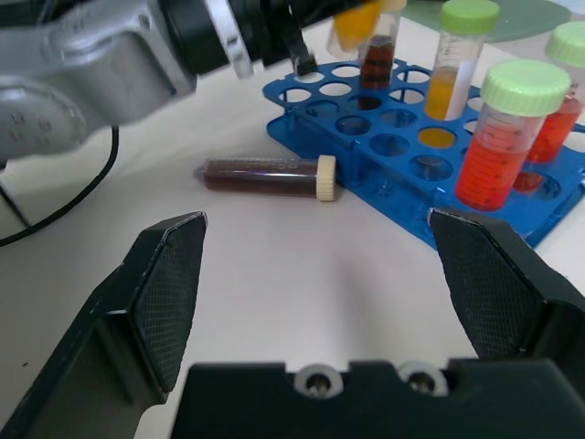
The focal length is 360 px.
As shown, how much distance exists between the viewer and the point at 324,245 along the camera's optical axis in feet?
0.812

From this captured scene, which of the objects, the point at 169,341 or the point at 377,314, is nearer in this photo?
the point at 169,341

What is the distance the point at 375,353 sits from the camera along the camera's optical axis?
192 millimetres

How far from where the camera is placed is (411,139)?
25.2 cm

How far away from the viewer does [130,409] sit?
66 millimetres

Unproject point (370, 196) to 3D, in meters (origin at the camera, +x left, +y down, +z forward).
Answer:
(-0.061, -0.016, 0.267)

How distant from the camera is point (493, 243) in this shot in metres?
0.074

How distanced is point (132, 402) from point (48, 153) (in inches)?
7.15

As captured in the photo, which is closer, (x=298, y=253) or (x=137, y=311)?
(x=137, y=311)

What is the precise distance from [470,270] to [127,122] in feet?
0.610

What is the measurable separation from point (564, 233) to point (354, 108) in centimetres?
17.6

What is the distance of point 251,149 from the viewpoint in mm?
329

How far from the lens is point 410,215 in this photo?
0.249 m

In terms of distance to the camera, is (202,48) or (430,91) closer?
(202,48)

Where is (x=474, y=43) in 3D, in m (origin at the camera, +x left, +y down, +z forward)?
(-0.119, -0.111, 0.229)

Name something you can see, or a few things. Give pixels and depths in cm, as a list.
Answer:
- dark purple-brown tube [271, 175]: 27.5 cm

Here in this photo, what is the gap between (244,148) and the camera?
13.01 inches

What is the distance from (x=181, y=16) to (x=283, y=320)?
17.0 cm
